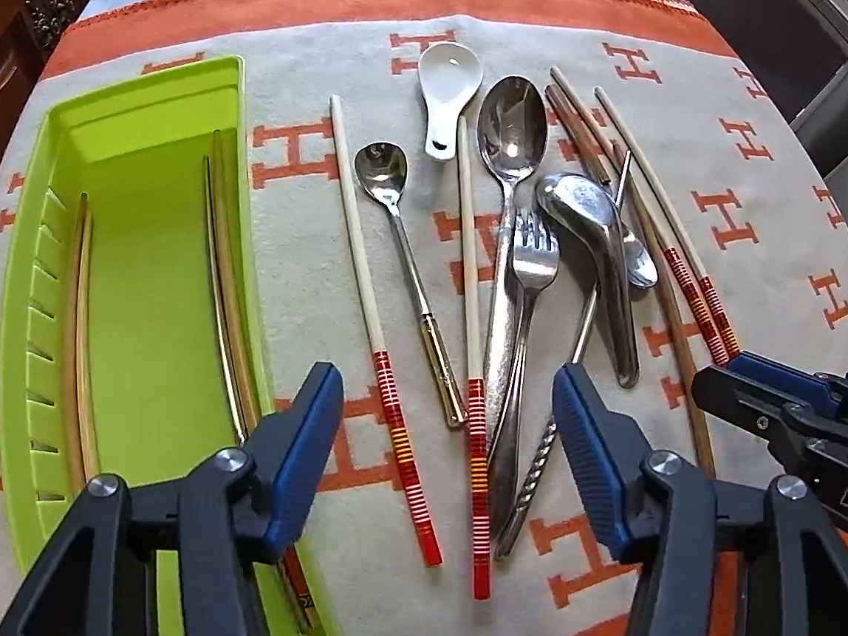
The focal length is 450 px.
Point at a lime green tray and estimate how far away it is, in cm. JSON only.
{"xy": [130, 143], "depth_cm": 20.3}
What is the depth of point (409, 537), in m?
0.152
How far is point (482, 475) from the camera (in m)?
0.161
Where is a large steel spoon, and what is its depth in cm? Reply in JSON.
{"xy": [511, 123], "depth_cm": 23.6}
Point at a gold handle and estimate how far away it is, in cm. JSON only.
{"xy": [429, 330], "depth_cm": 18.8}
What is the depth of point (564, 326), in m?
0.204
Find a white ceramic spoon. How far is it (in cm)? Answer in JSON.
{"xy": [450, 70], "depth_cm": 26.7}
